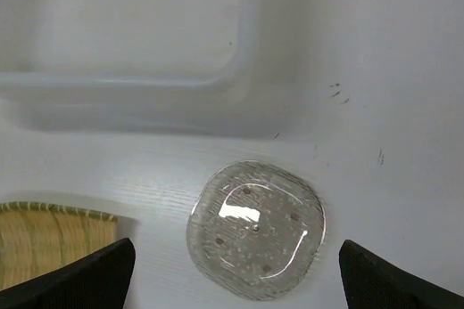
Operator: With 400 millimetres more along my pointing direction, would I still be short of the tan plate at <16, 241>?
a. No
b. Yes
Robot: a.
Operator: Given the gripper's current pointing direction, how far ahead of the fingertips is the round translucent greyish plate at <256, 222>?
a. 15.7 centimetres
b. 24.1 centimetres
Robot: a.
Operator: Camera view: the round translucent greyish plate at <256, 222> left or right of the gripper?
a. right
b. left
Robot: a.
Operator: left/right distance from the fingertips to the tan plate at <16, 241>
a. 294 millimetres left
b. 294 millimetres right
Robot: a.
